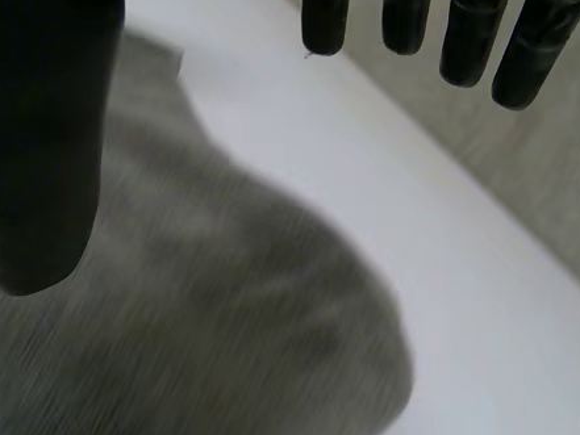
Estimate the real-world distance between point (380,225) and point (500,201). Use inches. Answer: 12.0 in
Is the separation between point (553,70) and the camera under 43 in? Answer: Yes.
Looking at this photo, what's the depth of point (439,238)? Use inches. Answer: 20.2 in, roughly.
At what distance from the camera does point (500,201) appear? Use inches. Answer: Looks like 27.3 in.
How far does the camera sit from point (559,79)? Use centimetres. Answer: It's about 63.3 cm away.
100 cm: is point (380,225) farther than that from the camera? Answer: No.
